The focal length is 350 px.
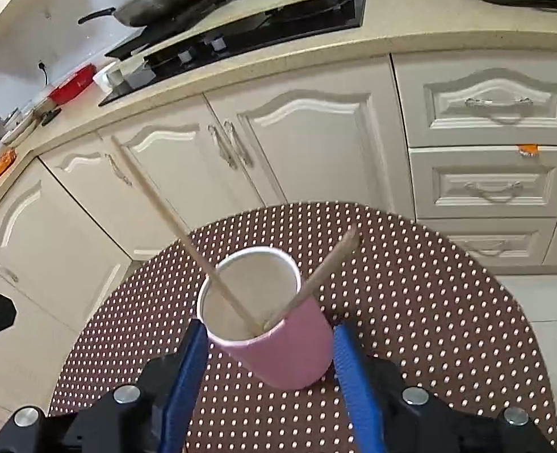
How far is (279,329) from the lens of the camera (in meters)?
0.209

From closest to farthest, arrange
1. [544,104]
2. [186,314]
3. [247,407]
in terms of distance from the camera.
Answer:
[247,407]
[186,314]
[544,104]

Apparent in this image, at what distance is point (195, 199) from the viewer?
1.013m

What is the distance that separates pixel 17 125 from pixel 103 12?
28.44 inches

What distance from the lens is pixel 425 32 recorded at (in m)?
0.476

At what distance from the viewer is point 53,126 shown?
1.059 meters

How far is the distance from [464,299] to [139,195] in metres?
1.014

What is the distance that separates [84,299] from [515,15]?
1587mm

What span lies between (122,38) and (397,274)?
143.5cm

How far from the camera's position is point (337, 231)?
38.3 cm

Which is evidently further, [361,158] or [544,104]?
[361,158]

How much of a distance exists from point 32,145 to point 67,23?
623 mm

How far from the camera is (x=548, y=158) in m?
0.565

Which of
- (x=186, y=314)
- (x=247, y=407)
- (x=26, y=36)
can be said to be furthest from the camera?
(x=26, y=36)

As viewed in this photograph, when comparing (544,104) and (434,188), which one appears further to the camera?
(434,188)

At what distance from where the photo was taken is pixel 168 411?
72 millimetres

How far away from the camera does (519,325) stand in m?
0.240

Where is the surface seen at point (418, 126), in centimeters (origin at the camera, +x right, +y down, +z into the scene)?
(27.5, -19.8, 63.1)

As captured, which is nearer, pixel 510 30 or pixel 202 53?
pixel 510 30

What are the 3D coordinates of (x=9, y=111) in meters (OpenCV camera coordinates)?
(-1.352, -0.603, 1.315)

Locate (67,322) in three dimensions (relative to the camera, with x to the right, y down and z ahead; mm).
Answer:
(-807, 361, 1132)

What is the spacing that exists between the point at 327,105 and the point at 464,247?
1.791 feet

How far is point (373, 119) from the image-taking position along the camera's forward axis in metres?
0.650
